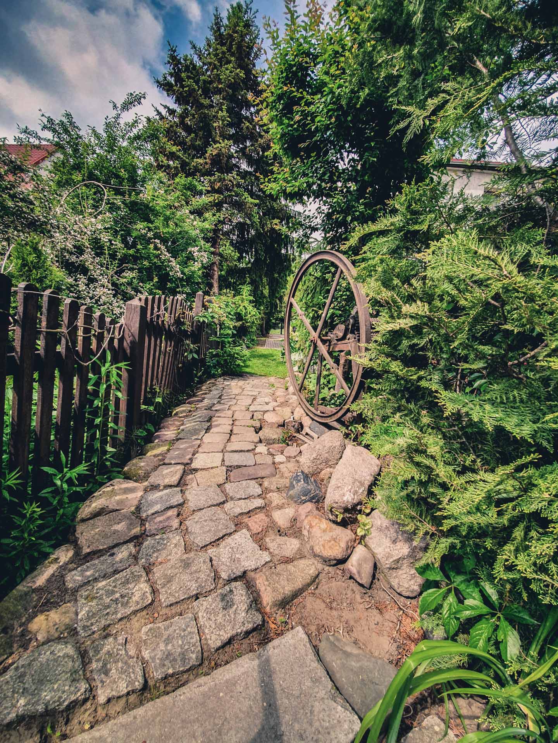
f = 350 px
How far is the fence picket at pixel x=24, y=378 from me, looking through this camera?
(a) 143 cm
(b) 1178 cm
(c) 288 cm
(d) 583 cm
a
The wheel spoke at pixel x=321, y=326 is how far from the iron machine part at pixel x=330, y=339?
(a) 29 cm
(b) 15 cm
b
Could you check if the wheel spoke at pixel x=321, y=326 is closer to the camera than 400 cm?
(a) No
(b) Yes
b
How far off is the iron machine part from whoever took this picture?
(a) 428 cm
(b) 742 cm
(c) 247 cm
c
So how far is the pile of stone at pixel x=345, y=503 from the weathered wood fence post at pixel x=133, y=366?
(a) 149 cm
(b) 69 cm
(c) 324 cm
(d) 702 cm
a
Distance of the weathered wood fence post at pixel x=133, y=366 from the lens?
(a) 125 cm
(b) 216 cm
b
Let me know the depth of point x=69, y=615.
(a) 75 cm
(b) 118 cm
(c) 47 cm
b
